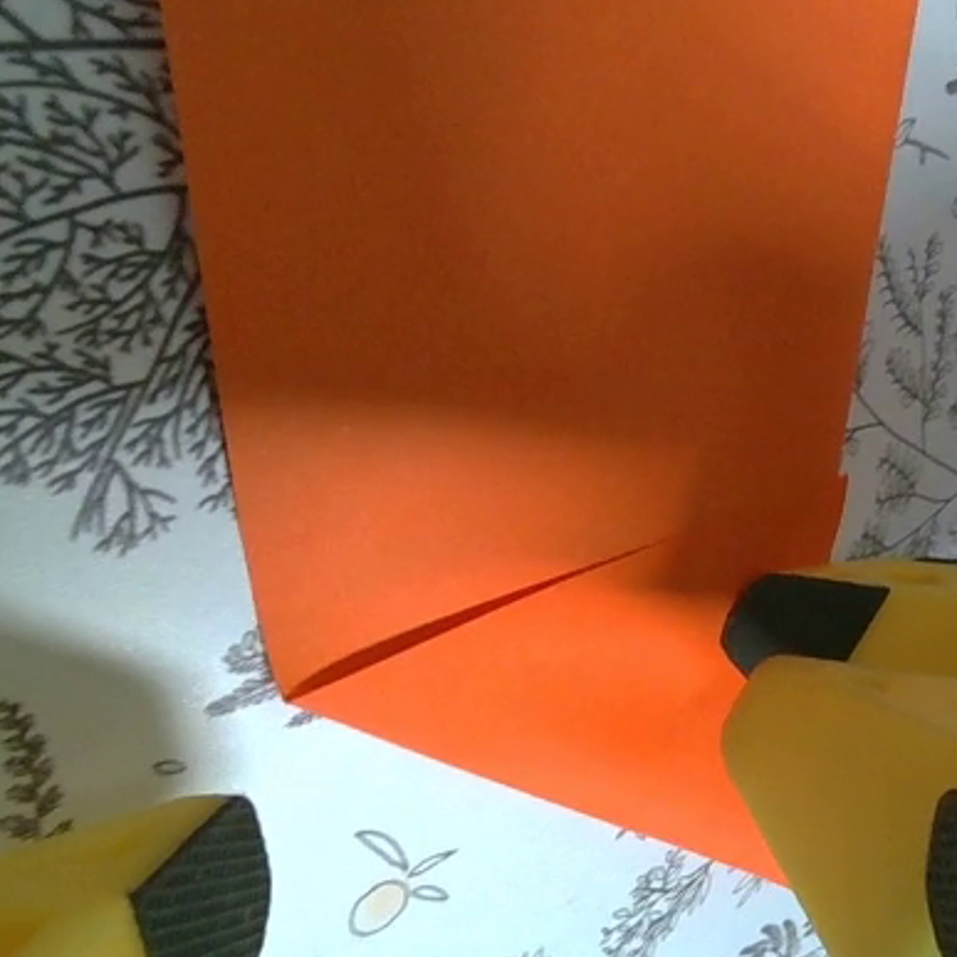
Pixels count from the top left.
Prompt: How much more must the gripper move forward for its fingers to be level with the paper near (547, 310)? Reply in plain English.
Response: Along where the gripper points, the separation between its tips and the paper near (547, 310) is 4 cm.

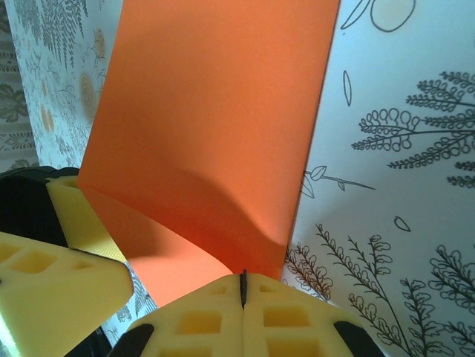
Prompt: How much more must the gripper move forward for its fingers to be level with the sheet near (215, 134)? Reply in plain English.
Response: Along where the gripper points, the separation between its tips and the sheet near (215, 134) is 3 cm.

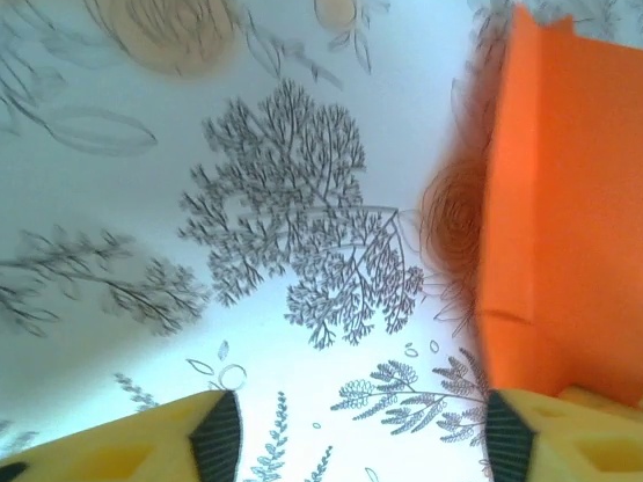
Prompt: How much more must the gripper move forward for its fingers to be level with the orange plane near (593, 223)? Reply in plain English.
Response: Along where the gripper points, the separation between its tips and the orange plane near (593, 223) is 6 cm.

